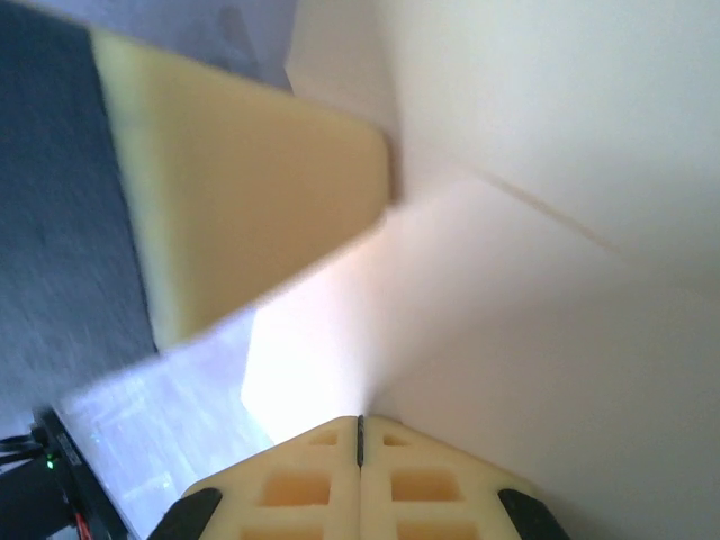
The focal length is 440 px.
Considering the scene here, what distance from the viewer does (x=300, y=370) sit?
0.349 feet

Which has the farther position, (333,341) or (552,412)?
(333,341)

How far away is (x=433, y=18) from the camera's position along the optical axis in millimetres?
62

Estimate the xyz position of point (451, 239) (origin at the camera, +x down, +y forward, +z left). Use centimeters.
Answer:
(-0.6, 6.9, -1.4)

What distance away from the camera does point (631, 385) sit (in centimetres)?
5.6

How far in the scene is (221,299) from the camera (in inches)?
2.09

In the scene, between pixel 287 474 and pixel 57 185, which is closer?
pixel 57 185

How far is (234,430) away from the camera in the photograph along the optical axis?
0.14 metres

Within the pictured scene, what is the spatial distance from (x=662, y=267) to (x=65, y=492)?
1.412ft

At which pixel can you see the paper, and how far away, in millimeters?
(484, 304), 68 millimeters

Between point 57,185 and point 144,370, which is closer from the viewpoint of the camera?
point 57,185

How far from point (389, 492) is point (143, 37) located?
126 mm

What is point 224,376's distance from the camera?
0.14 meters

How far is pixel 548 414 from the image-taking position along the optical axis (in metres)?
0.07

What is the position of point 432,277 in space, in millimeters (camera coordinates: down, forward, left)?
(0, 73, -12)

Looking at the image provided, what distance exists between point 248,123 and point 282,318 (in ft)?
0.20

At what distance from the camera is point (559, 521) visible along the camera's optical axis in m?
0.07
